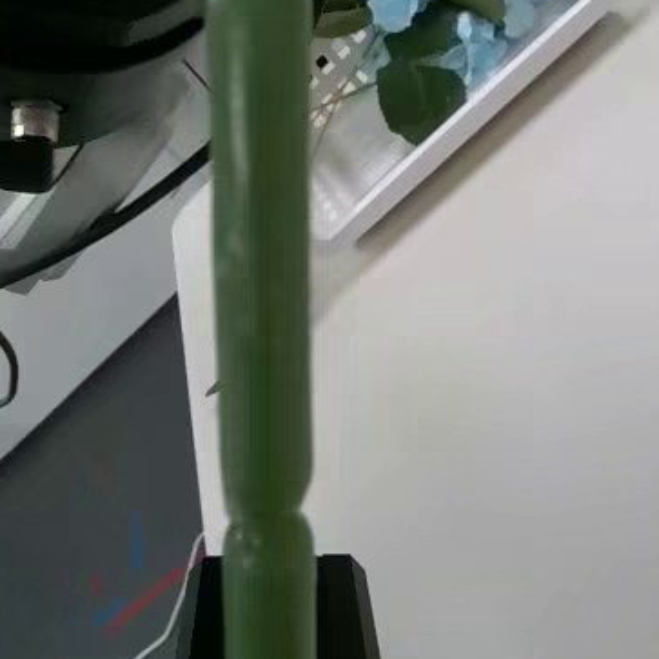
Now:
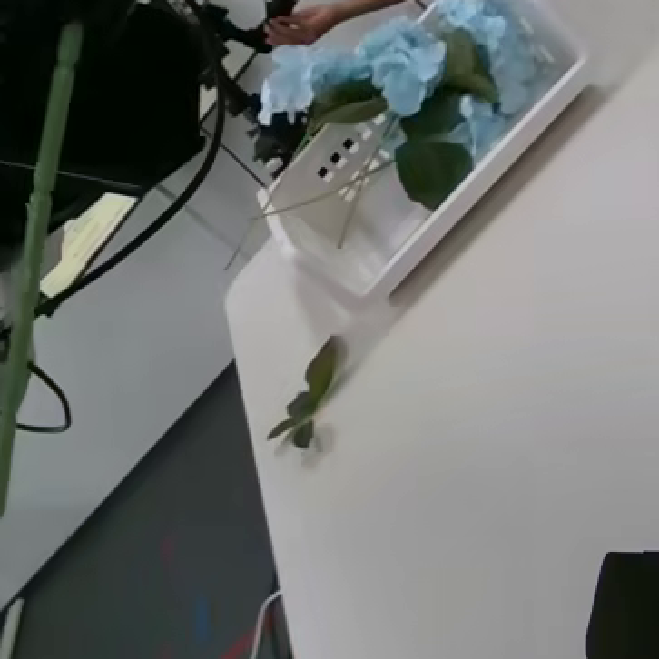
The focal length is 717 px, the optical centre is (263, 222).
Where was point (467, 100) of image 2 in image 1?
[465, 19]
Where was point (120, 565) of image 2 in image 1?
[56, 486]
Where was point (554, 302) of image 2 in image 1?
[557, 266]
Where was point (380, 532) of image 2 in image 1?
[328, 524]
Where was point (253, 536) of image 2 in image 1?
[192, 467]
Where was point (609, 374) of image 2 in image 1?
[624, 364]
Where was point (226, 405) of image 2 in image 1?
[173, 333]
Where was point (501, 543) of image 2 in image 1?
[477, 561]
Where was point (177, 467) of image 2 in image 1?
[119, 392]
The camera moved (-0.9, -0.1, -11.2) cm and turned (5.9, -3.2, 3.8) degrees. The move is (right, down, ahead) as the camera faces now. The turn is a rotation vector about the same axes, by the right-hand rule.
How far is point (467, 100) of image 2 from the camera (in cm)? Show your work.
Same point in image 1: (465, 19)
Lens distortion: small
Without the rotation = (465, 19) rotated by (-5.9, 3.2, -3.8) degrees = (492, 80)
Shift in x = 492 - 467 = 25 px
Pixels from centre = 492 - 263 = 229 px
Depth = (focal length * move right - pixels from centre * move ahead) / shift = (717 * (-0.9) - 229 * (-11.2)) / 25 = (-645.3 - (-2564.8)) / 25 = 1919.5 / 25 = 76.8 cm
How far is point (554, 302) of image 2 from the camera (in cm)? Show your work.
Same point in image 1: (557, 266)
Lens distortion: small
Without the rotation = (557, 266) rotated by (-5.9, 3.2, -3.8) degrees = (613, 321)
Shift in x = 613 - 554 = 59 px
Pixels from centre = 613 - 263 = 350 px
Depth = (focal length * move right - pixels from centre * move ahead) / shift = (717 * (-0.9) - 350 * (-11.2)) / 59 = (-645.3 - (-3920)) / 59 = 3274.7 / 59 = 55.5 cm
